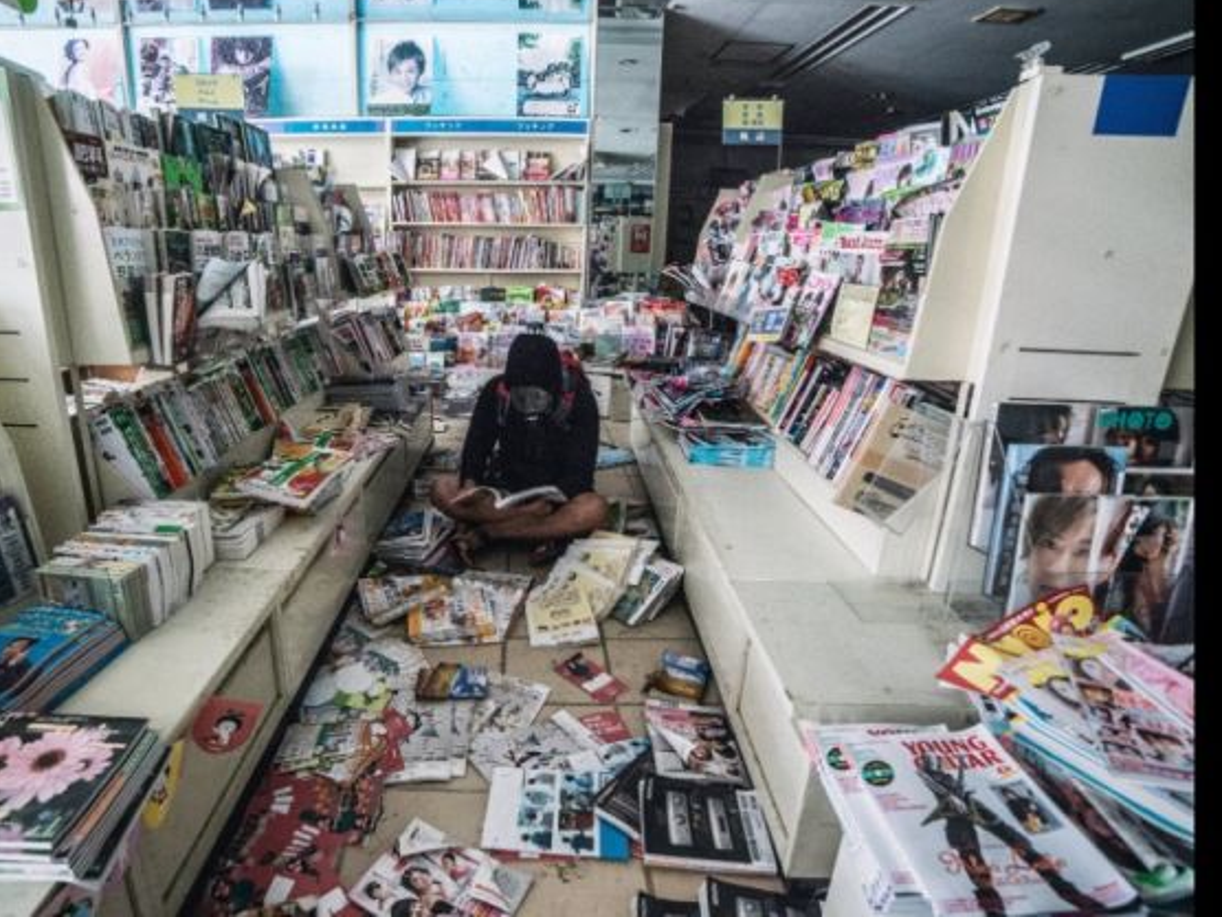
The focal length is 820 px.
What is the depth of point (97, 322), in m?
1.247
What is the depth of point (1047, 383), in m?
1.215
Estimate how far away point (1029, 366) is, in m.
1.208
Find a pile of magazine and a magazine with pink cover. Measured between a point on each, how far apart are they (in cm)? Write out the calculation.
Pile of magazine: pixel (23, 801), depth ≈ 82.2 cm
Magazine with pink cover: pixel (858, 799), depth ≈ 87.5 cm
Offset in the image plane ≈ 86.0 cm
Depth offset = 87.5 - 82.2 = 5.3 cm
Distance = √(offset in the image plane² + depth offset²) = √(86.0² + 5.3²) = 86.2 cm
